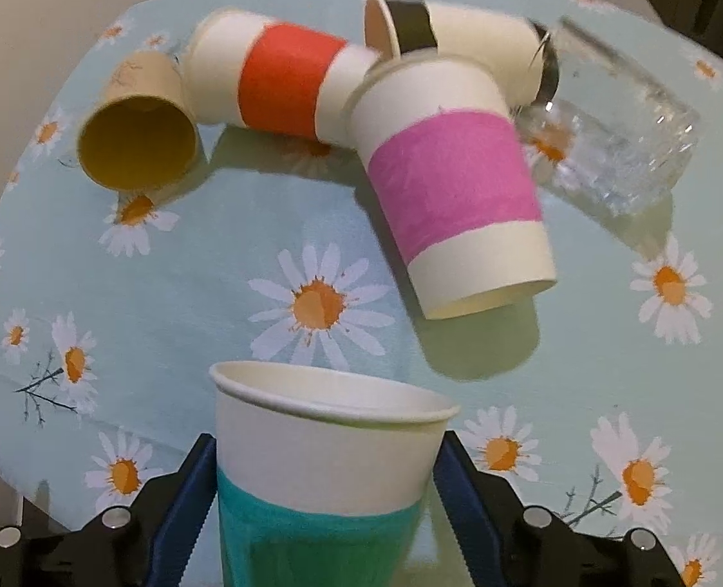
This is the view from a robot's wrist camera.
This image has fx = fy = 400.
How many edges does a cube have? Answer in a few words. Twelve edges
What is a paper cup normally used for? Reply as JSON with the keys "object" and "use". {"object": "paper cup", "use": "holding drinks"}
Which of the two, the red-banded cup at x=284, y=83 or the plain brown cup at x=139, y=131, is further from the camera? the plain brown cup
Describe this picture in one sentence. A gripper holds a white and teal cup above a light blue daisy-patterned cloth, where several other cups and a clear container lie on their sides.
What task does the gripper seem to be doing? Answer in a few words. Picking up a cup
